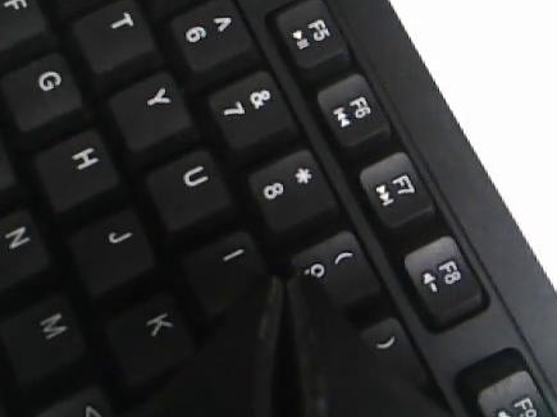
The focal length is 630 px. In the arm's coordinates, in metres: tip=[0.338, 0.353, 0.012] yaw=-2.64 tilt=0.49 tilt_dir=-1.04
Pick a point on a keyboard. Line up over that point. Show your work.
Keyboard: pixel (150, 104)
Going straight down, the gripper lands at: (283, 350)
Gap right in the image ≈ -0.029 m
Gap up in the image ≈ 0.050 m
Image right, in the arm's axes = (cos(yaw), sin(yaw)) = (cos(-2.64), sin(-2.64)) = (-0.877, -0.481)
Image up, in the arm's axes = (-sin(yaw), cos(yaw)) = (0.481, -0.877)
Move = gap right × image right + gap up × image up = -0.029 × (-0.877, -0.481) + 0.050 × (0.481, -0.877) = (0.049, -0.030) m
Target = tip + move = (0.338, 0.353) + (0.049, -0.030) = (0.387, 0.323) m
Length of the move = √(0.049² + (-0.030)²) = 0.057 m
Lined up to begin with (within 0.02 m)? 0.057 ≥ 0.02, so no
